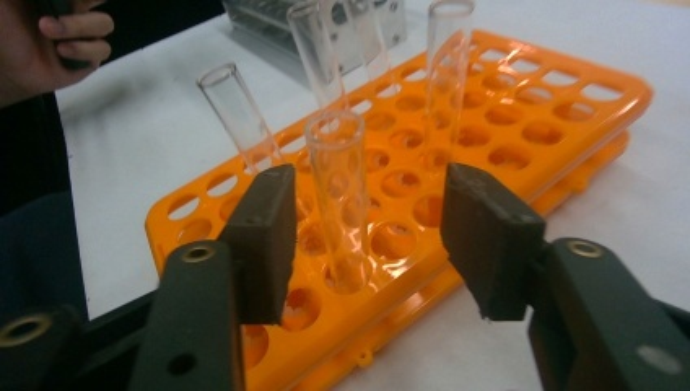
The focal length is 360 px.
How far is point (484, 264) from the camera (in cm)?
8.1
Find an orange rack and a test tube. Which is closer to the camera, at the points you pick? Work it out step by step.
Orange rack: at (552, 108), depth ~ 17.5 cm
Test tube: at (222, 85), depth ~ 12.1 cm
Depths: 12.1 < 17.5
Closer to the camera: test tube
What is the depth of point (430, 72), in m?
0.136
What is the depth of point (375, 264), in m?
0.137
